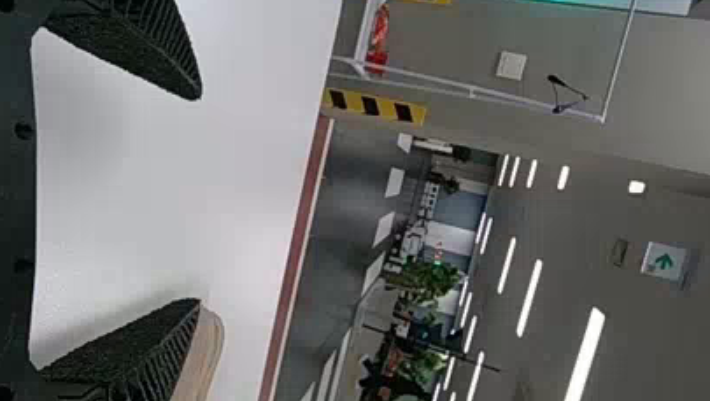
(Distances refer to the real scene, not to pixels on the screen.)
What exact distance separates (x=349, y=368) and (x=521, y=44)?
6747 mm

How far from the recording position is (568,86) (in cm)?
171.6

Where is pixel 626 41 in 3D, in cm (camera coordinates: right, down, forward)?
(127.0, -74.7, 175.6)

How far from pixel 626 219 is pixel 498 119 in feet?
8.345

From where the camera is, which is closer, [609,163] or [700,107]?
[700,107]

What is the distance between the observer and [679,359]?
2.431 meters

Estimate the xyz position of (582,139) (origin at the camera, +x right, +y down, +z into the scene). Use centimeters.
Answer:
(109.5, -29.5, 181.3)

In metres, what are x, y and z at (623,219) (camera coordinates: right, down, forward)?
(2.567, 0.185, 3.610)

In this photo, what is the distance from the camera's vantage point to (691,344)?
2364 mm

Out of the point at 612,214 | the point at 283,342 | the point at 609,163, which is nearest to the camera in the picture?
the point at 609,163

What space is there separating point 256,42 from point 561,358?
495.1 cm

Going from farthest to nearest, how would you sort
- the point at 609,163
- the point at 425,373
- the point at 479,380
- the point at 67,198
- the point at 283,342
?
the point at 425,373, the point at 479,380, the point at 283,342, the point at 609,163, the point at 67,198

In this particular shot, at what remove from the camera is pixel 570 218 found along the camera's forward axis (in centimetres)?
511.7

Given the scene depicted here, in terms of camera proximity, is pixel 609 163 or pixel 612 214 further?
pixel 612 214

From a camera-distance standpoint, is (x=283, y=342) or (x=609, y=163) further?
(x=283, y=342)

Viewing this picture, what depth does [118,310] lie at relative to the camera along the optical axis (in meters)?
0.274

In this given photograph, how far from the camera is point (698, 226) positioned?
2547mm

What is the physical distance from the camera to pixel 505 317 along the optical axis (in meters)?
7.212

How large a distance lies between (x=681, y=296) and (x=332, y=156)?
276.8 centimetres

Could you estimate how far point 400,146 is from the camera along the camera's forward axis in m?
6.973

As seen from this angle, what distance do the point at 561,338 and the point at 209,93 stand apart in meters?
5.065

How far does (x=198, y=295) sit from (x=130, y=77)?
215 mm

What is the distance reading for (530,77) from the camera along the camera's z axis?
73.28 inches
